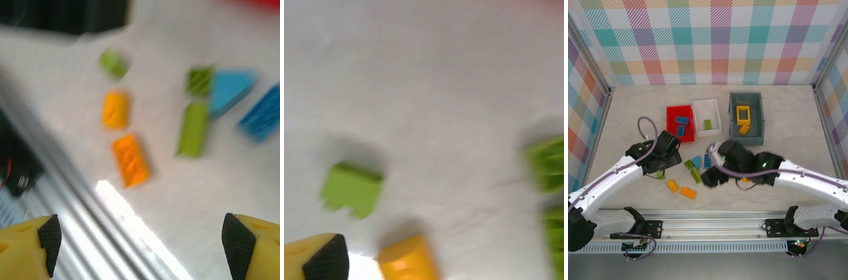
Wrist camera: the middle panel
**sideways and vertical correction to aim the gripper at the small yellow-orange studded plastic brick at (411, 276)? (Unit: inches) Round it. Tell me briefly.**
Move 1 inch to the left and 4 inches down.

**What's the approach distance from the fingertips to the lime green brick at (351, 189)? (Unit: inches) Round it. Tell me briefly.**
Close to 3 inches.

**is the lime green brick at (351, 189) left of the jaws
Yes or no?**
Yes.

